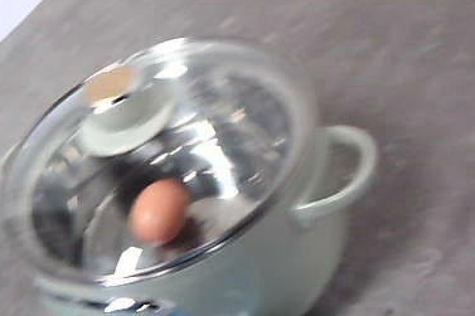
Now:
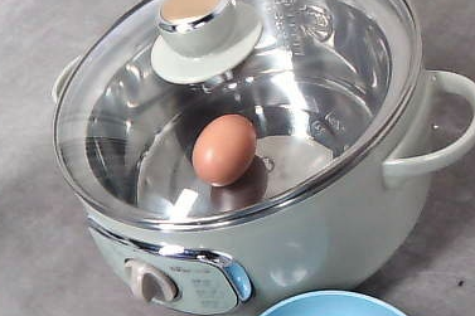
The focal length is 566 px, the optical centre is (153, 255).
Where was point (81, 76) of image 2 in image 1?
[21, 158]
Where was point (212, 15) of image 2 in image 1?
[131, 95]
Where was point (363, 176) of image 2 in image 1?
[278, 221]
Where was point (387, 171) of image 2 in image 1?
[299, 215]
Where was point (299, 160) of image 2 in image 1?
[231, 215]
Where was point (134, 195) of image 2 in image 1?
[80, 260]
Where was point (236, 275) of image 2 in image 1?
out of view
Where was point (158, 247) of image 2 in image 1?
[104, 304]
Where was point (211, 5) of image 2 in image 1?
[129, 86]
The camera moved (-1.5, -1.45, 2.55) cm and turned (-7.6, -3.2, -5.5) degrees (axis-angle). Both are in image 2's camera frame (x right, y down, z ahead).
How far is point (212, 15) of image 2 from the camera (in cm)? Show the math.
In image 1: (131, 95)
Lens distortion: small
With the camera's turn undone = (131, 95) rotated by (7.6, 3.2, 5.5) degrees = (182, 10)
Disparity in x = 182 − 212 = -30 px
Pixels from centre = 182 − 153 = 29 px
Depth = (focal length × move right − pixels from centre × move ahead) / disparity = (566 × (-1.5) − 29 × 2.55) / (-30) = (-849 − 73.95) / (-30) = -922.95 / (-30) = 30.8 cm
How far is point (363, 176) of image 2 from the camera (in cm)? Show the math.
In image 1: (278, 221)
Lens distortion: small
With the camera's turn undone = (278, 221) rotated by (7.6, 3.2, 5.5) degrees = (320, 158)
Disparity in x = 320 − 363 = -43 px
Pixels from centre = 320 − 153 = 167 px
Depth = (focal length × move right − pixels from centre × move ahead) / disparity = (566 × (-1.5) − 167 × 2.55) / (-43) = (-849 − 425.85) / (-43) = -1274.85 / (-43) = 29.6 cm
